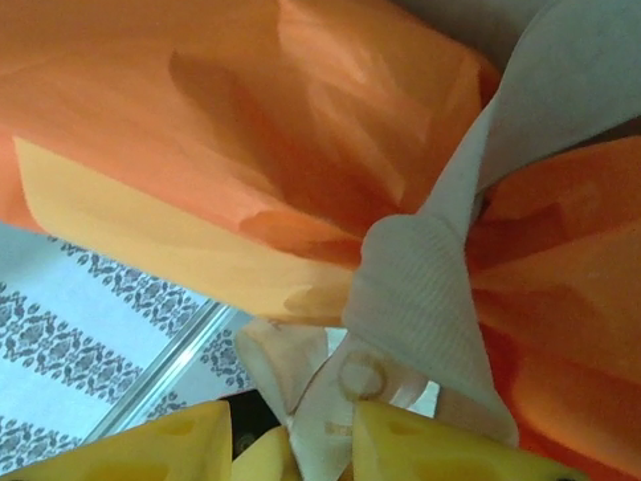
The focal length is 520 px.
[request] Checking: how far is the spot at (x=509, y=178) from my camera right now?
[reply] Approximately 10.1 centimetres
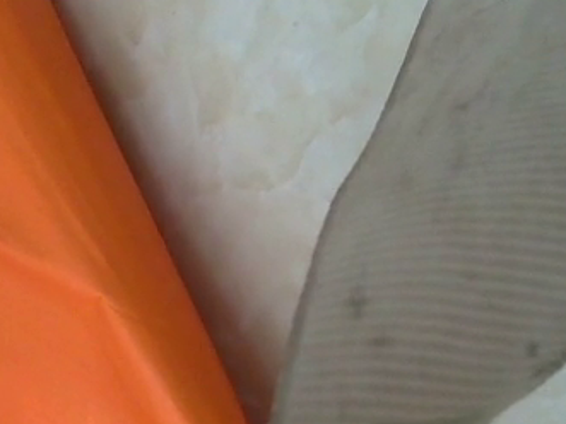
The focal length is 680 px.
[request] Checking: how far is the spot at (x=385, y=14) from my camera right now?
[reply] Approximately 20.7 centimetres
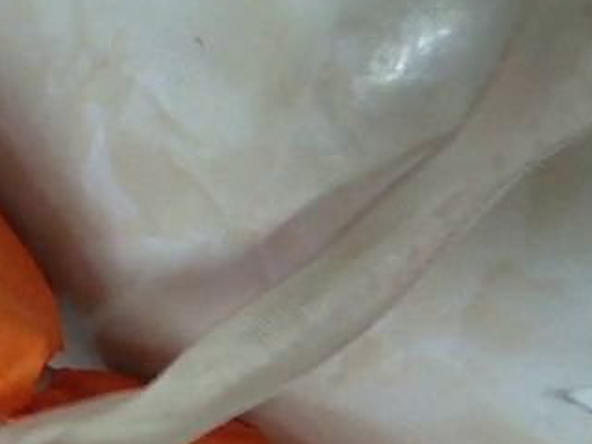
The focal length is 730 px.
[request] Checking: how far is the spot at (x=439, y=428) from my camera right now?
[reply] Approximately 14.5 centimetres
